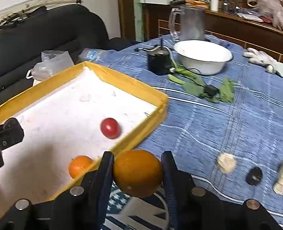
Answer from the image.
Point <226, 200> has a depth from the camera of 197 mm.
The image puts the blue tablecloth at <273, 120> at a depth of 294 mm.
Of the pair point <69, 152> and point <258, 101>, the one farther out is point <258, 101>.
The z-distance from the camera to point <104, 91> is 379 mm.
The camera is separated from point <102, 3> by 1333 mm.
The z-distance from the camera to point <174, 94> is 360 mm.
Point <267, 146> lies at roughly 240 mm from the camera.
